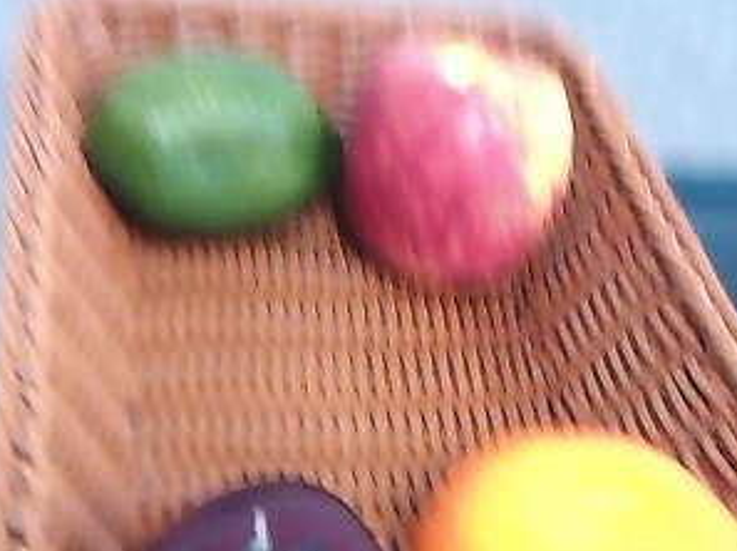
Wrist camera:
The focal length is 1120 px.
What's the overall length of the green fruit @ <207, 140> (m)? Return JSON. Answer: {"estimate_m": 0.082}
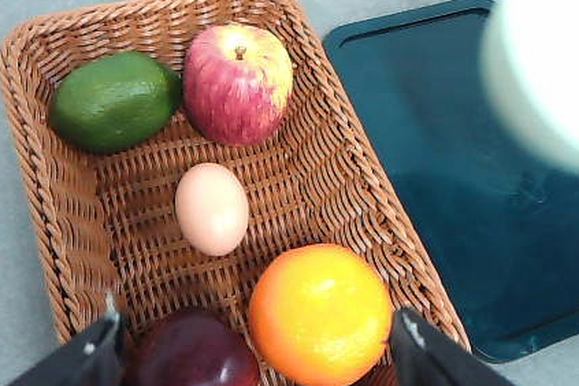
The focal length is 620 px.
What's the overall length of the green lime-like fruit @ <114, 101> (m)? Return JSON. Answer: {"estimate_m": 0.081}
